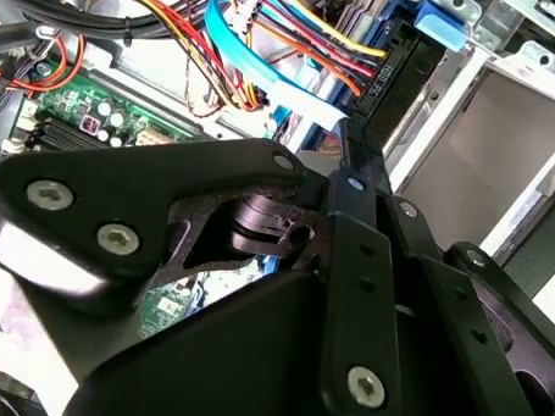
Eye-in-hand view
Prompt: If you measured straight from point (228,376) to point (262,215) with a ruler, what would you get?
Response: Approximately 4.8 cm

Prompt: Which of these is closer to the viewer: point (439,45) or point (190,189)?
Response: Point (190,189)

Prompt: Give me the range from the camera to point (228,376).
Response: Approximately 6.7 cm

